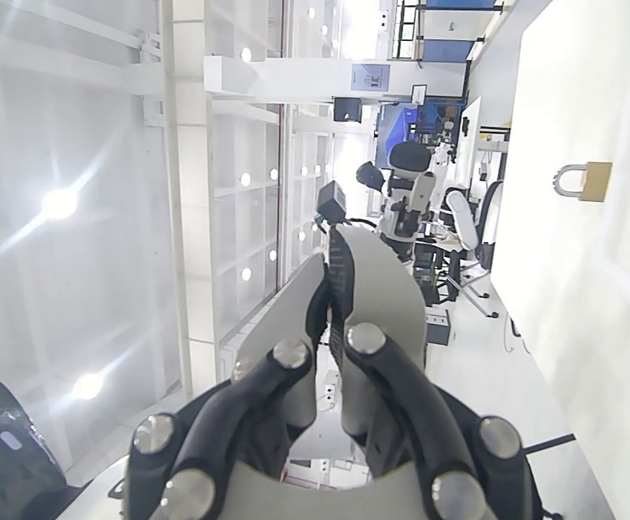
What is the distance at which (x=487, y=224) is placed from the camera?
2619 mm

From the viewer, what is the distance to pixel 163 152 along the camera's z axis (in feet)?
12.53

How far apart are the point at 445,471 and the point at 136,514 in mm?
56

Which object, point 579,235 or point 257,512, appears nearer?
point 257,512

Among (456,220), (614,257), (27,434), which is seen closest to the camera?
(614,257)

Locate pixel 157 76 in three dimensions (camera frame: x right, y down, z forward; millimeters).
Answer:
(-1656, -1943, 3739)

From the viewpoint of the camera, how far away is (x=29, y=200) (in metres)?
2.77

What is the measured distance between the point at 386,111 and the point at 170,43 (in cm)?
300.9

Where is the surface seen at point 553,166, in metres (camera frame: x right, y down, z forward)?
(0.384, -0.151, 0.541)

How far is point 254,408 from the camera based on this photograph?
7.5 centimetres

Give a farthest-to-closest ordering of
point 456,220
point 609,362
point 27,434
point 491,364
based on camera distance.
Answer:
point 491,364 → point 456,220 → point 27,434 → point 609,362

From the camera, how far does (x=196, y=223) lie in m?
4.05

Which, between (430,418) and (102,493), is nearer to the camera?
(430,418)

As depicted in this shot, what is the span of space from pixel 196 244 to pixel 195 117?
54.80 inches

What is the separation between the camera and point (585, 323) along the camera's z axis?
416 mm

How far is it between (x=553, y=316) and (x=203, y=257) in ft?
12.96

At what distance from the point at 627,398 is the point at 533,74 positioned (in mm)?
615

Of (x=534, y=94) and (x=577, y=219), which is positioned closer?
(x=577, y=219)

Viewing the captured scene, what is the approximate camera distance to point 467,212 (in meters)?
2.63

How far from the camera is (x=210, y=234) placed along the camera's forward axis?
405.6 centimetres

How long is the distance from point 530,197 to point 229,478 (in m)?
0.73

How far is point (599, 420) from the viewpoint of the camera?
36.4 centimetres

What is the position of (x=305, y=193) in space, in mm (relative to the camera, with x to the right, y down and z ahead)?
(-138, -1121, 5998)
